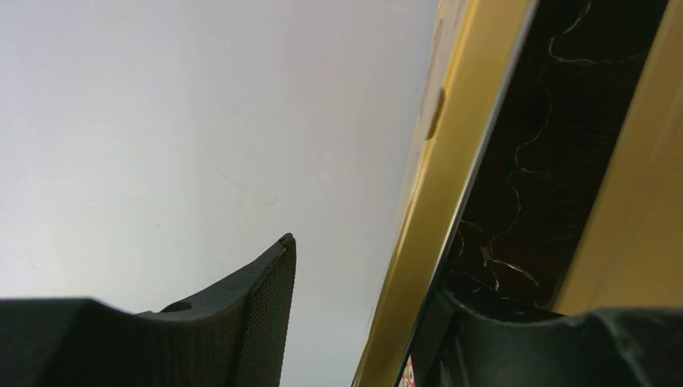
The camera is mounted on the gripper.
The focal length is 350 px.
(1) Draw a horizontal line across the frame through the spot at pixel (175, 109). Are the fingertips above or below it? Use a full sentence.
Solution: The fingertips appear below the spot at pixel (175, 109) in the frame.
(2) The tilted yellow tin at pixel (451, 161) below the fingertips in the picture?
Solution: No.
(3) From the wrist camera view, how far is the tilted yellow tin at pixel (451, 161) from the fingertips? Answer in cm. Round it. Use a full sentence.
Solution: The distance from the fingertips to the tilted yellow tin at pixel (451, 161) is 8 centimeters.
